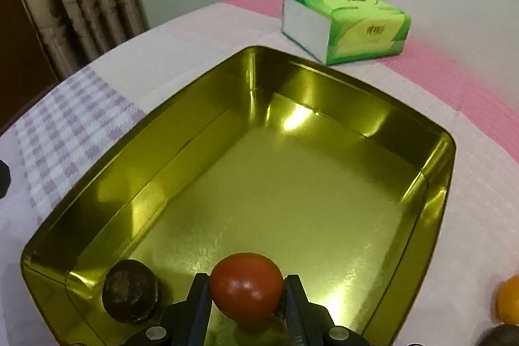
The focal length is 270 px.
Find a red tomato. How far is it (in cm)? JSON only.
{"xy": [245, 281], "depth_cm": 10.5}
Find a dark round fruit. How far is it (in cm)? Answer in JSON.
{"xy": [130, 289], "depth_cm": 13.1}
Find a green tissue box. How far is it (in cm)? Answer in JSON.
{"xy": [336, 26], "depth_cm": 21.1}
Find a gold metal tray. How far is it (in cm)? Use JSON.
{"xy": [277, 156], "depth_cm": 19.2}
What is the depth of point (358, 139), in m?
0.196
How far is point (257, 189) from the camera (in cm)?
18.1
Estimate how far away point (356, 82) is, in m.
0.166
